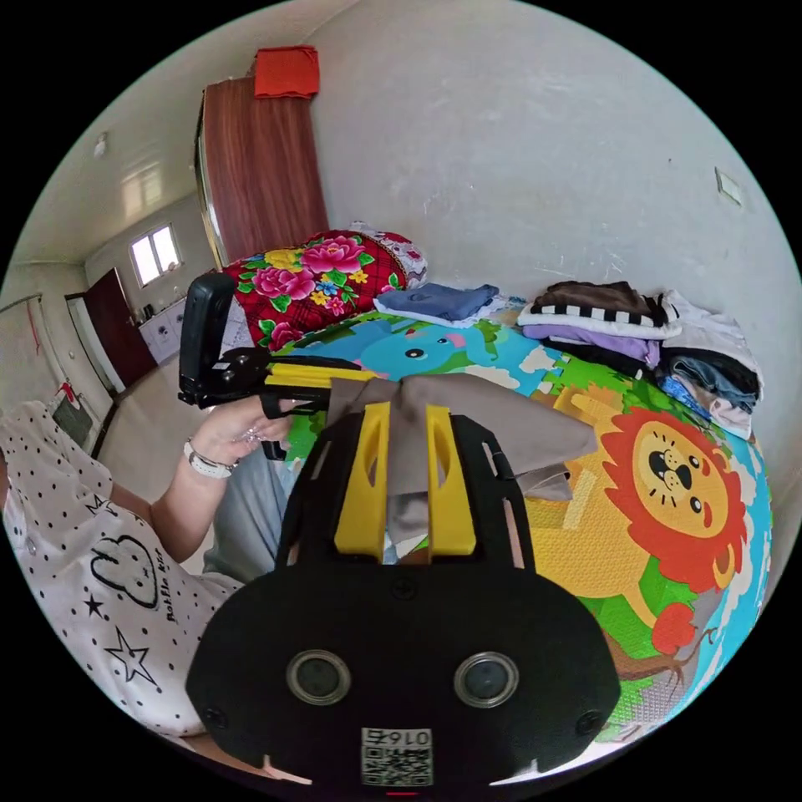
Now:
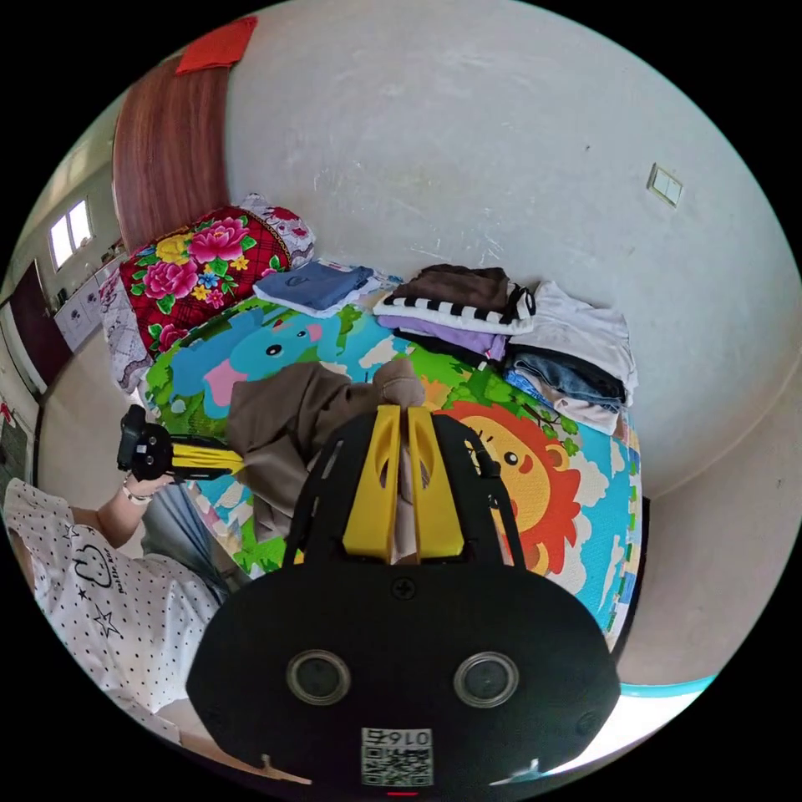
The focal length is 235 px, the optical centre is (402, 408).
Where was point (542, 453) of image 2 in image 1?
[712, 456]
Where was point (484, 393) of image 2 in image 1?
[650, 400]
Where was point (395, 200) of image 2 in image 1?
[514, 219]
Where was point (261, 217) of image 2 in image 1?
[375, 238]
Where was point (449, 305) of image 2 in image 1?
[601, 311]
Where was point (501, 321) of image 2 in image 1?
[654, 324]
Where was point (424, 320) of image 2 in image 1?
[578, 327]
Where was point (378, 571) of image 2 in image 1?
on the gripper
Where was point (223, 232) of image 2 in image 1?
[337, 248]
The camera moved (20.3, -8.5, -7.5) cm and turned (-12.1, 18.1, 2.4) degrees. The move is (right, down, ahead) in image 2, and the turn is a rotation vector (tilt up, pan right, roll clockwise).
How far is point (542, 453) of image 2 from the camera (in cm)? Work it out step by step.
In image 1: (712, 456)
Lens distortion: too large to triangulate
Depth by eye: about 44.6 cm
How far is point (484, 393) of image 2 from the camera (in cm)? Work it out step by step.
In image 1: (650, 400)
Lens distortion: too large to triangulate
Depth by eye: about 54.1 cm
